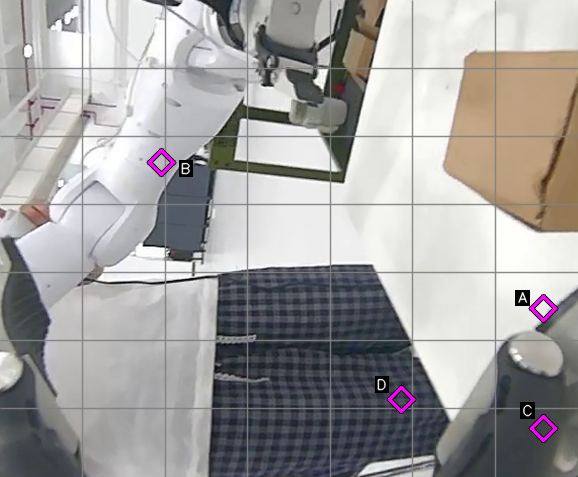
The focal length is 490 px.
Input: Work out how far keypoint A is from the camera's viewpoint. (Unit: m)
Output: 0.329 m
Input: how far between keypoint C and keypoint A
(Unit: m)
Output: 0.289 m
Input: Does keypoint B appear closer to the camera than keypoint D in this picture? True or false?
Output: true
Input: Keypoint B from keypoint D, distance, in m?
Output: 0.605 m
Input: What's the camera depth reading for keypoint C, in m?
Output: 0.075 m
